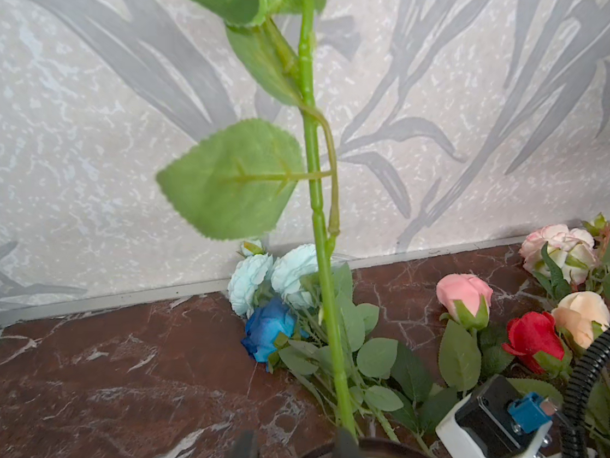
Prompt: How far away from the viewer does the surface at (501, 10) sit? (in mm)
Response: 374

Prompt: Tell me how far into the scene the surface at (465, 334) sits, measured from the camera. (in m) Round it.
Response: 0.39

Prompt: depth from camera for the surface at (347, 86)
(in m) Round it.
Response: 0.39

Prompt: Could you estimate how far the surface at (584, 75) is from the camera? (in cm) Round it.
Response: 43

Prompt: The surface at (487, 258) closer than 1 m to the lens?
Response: yes

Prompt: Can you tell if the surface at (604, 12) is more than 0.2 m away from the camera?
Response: yes

